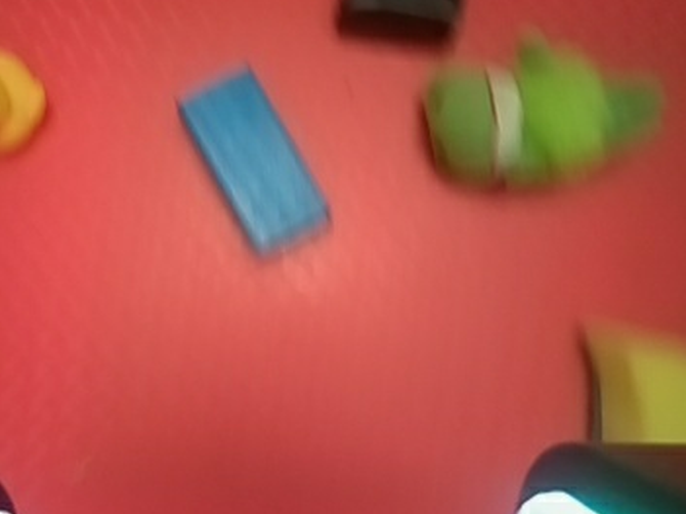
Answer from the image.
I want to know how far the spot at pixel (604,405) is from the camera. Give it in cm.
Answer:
23.4
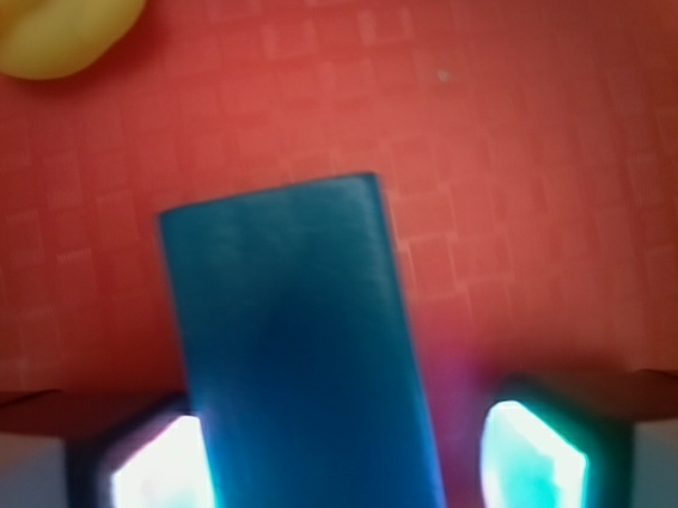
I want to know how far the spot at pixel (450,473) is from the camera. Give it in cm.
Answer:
7.0
